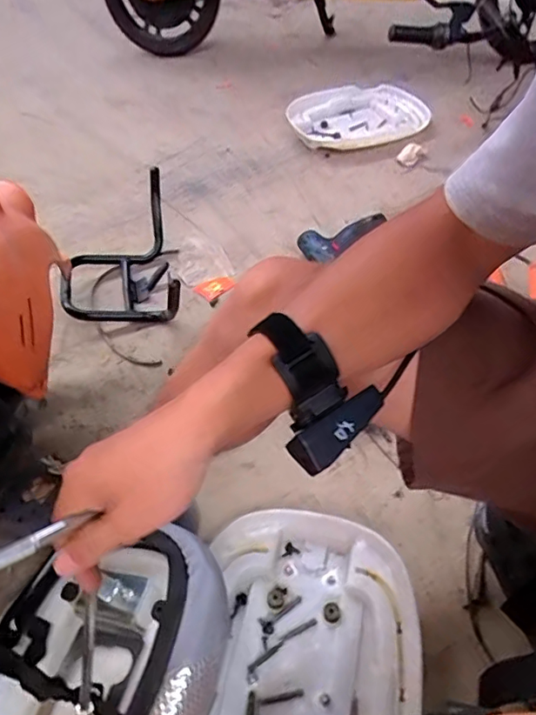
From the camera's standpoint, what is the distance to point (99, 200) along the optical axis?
125.5 cm

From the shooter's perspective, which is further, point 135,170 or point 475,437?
point 135,170

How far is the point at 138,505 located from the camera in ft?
0.972

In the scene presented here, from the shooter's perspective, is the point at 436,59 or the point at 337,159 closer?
the point at 337,159

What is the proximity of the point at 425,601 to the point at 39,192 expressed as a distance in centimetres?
122.7

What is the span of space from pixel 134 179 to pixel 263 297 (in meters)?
1.063

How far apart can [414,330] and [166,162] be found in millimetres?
1195

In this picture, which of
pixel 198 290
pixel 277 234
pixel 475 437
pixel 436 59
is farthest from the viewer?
pixel 436 59

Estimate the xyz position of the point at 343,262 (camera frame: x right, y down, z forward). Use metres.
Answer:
(0.051, -0.065, 0.351)

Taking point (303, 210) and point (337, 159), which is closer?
point (303, 210)

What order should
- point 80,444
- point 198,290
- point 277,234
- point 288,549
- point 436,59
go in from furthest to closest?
point 436,59
point 277,234
point 198,290
point 80,444
point 288,549

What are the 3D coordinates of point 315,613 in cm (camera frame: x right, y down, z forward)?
(5.6, 30.5, 61.1)

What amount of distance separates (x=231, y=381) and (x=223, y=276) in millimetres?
751

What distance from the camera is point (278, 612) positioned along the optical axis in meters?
0.615

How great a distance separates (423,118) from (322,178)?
0.370 metres

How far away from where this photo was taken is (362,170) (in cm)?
126.1

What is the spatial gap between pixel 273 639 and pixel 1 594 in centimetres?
34.8

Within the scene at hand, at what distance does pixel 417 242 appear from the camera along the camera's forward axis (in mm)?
336

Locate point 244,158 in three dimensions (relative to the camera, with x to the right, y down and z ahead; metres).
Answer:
(-0.063, -0.520, 1.342)

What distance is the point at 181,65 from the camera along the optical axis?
6.353 ft

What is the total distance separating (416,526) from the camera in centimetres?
68.4

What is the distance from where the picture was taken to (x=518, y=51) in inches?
52.17

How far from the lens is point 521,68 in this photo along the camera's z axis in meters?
1.338
